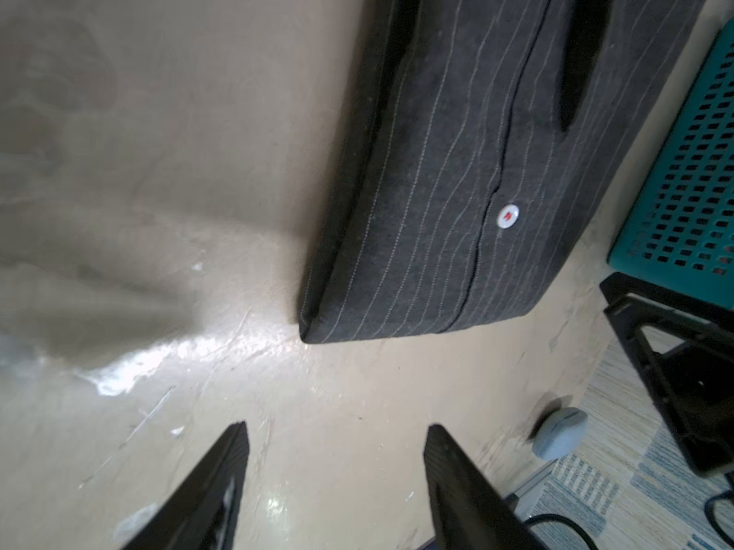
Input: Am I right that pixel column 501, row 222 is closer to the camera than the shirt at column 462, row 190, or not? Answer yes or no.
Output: no
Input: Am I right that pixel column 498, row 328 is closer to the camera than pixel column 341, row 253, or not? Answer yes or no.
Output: no
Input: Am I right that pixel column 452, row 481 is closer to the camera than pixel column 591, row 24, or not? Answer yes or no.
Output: yes
